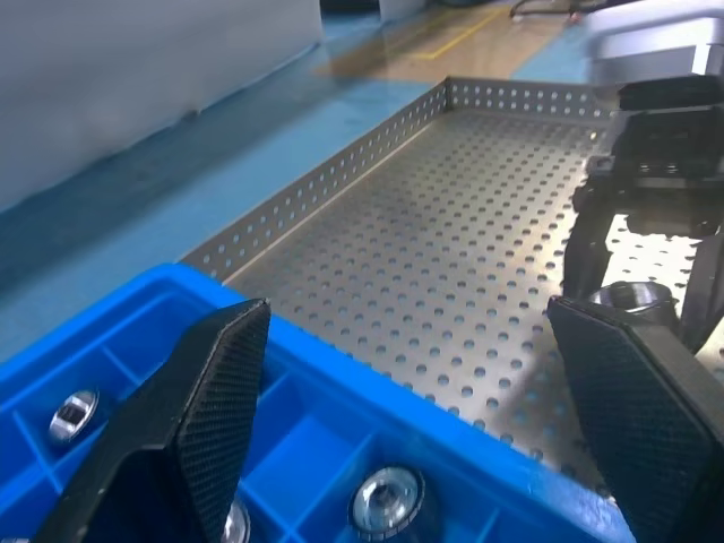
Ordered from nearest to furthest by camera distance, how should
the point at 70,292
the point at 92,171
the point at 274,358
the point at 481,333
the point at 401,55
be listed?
the point at 274,358
the point at 481,333
the point at 70,292
the point at 92,171
the point at 401,55

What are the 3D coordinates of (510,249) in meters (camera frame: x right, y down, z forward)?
(0.112, -0.018, 0.332)

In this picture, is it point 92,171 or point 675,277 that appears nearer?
point 675,277

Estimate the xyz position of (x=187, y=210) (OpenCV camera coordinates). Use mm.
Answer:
(-187, -68, 480)

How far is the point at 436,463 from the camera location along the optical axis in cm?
17.3

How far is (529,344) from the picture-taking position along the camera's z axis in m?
0.261

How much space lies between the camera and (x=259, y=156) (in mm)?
556

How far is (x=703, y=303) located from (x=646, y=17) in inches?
4.76

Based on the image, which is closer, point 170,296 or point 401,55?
point 170,296

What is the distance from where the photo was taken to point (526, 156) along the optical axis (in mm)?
436

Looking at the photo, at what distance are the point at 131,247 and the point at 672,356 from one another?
0.465m

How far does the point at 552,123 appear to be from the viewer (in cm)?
47.6

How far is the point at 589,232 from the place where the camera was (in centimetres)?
22.0

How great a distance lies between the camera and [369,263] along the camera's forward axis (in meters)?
0.351

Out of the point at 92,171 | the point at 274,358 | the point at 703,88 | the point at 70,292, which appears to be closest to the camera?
the point at 703,88

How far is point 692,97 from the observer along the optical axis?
0.548 feet

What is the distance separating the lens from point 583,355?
8.8cm

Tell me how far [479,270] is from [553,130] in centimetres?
23.9

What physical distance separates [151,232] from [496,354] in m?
0.366

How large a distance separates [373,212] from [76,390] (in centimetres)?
26.5

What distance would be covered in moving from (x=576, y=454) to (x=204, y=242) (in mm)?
292

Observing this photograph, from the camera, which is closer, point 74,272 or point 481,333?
point 481,333

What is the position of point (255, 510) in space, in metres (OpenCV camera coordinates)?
(-0.044, 0.100, 0.184)
